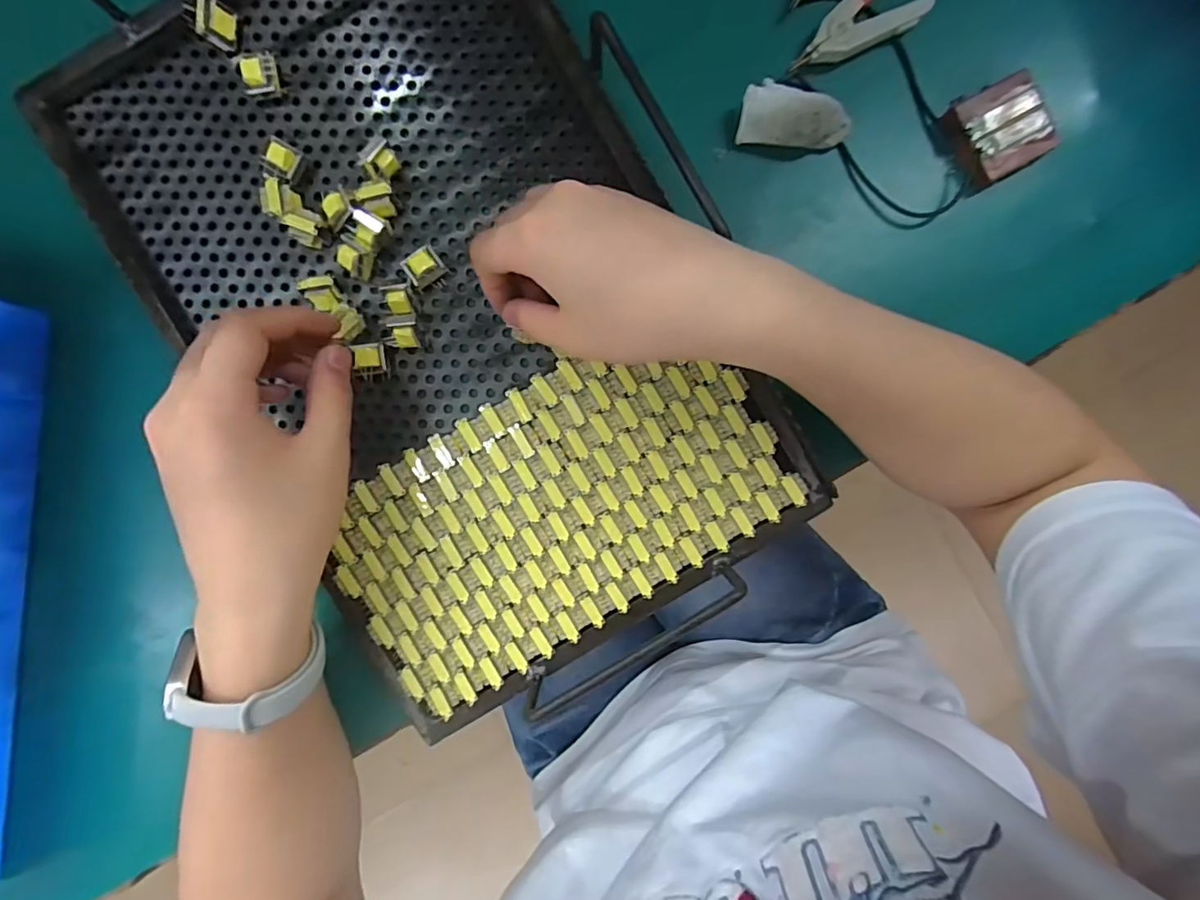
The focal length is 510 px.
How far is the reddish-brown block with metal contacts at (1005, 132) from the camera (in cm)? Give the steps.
Endpoints: (950, 154), (1048, 108)
Real span ≈ 6.4 cm
Span in the image = sqrt((1048 - 950)^2 + (154 - 108)^2) = 108 px
Depth = focal length * real span / span in the image = 510 * 6.4 / 108 = 30.2 cm
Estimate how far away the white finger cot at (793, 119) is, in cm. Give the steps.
Endpoints: (739, 114), (851, 122)
Real span ≈ 6.3 cm
Span in the image = sqrt((851 - 739)^2 + (122 - 114)^2) = 112 px
Depth = focal length * real span / span in the image = 510 * 6.3 / 112 = 28.7 cm
